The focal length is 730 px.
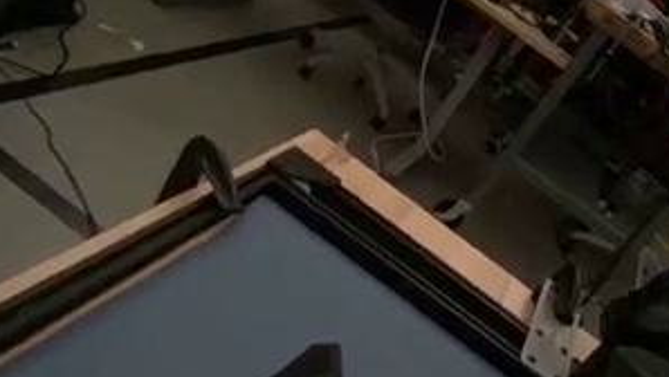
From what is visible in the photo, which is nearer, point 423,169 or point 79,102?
point 79,102

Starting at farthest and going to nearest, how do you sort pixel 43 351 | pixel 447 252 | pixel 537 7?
1. pixel 537 7
2. pixel 447 252
3. pixel 43 351

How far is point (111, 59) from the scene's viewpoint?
2.54 metres

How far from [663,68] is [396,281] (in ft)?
6.74

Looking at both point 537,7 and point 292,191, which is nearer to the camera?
point 292,191

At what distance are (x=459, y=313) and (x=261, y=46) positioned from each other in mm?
2733

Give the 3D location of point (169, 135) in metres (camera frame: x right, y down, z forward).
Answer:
(-0.501, -0.157, 2.339)

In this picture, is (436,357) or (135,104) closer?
(436,357)

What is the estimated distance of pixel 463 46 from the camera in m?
3.14

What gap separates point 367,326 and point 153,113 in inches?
75.77

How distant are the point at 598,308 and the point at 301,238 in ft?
1.19

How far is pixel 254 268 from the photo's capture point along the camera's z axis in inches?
23.42

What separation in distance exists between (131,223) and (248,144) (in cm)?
199.4

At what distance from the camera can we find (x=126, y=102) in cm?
237.7

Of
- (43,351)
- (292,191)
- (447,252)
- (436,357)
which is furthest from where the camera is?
(447,252)

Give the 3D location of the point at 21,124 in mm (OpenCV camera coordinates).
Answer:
(-817, -162, 2038)

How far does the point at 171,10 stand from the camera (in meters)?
3.08

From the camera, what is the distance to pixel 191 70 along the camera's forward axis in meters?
2.76

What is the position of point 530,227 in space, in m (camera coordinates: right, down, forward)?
(0.856, 0.170, 3.088)

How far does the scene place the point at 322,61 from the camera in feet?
11.34

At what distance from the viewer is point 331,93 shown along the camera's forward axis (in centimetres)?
323.3

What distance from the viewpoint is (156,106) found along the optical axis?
96.37 inches

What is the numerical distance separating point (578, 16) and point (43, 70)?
1.76 metres
